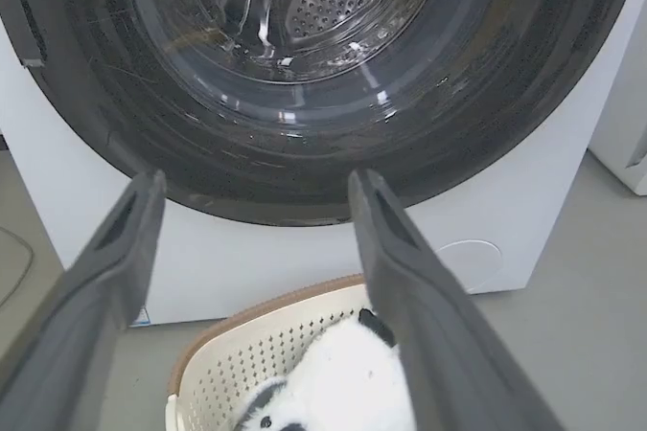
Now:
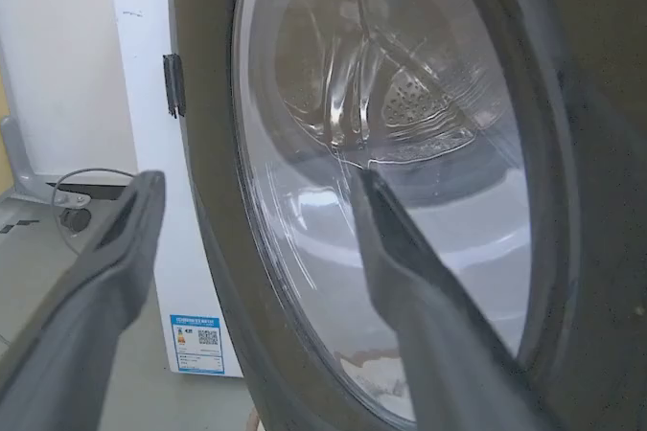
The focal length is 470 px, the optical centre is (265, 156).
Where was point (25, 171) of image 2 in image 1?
out of view
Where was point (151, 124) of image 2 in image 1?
[1, 74]
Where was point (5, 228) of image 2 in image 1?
out of view
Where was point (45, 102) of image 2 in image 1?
out of view
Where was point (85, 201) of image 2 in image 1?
out of view
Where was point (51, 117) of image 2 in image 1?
out of view
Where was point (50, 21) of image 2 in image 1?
out of view
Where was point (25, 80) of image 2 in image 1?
out of view
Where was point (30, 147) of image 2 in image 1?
out of view
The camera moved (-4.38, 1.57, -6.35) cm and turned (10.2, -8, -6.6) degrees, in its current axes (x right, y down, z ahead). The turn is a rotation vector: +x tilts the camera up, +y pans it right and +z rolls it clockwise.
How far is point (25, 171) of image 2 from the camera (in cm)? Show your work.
Match in image 1: out of view, so can't triangulate
Depth by eye ≈ 116.1 cm
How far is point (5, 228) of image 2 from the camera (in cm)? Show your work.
Match in image 1: out of view, so can't triangulate
Depth by eye ≈ 114.1 cm
